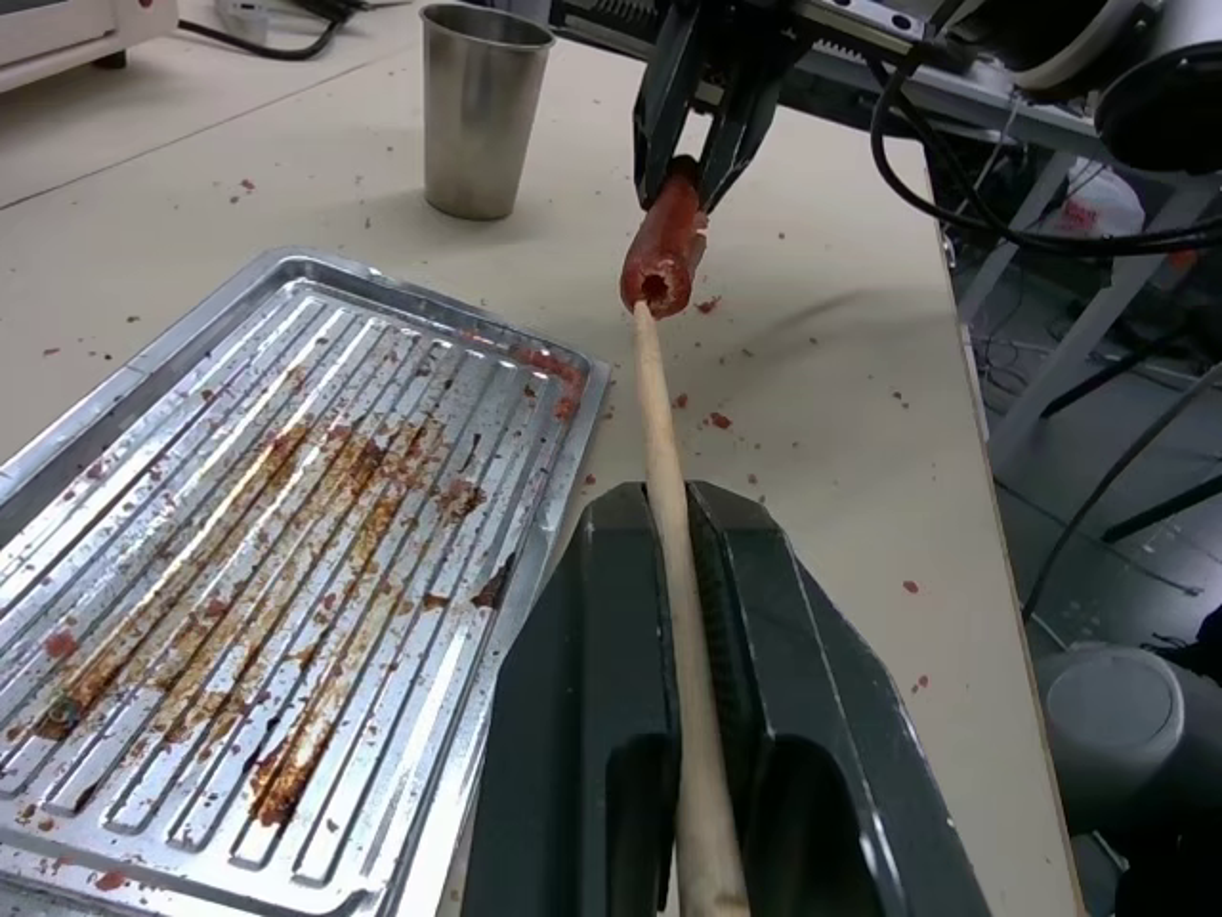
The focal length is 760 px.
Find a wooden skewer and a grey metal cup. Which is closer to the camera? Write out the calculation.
Wooden skewer: pixel (657, 459), depth ≈ 10.8 cm
Grey metal cup: pixel (482, 111), depth ≈ 36.3 cm
Depths: 10.8 < 36.3
Answer: wooden skewer
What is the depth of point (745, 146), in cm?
23.7
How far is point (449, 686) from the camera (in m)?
0.192
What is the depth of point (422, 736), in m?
0.181
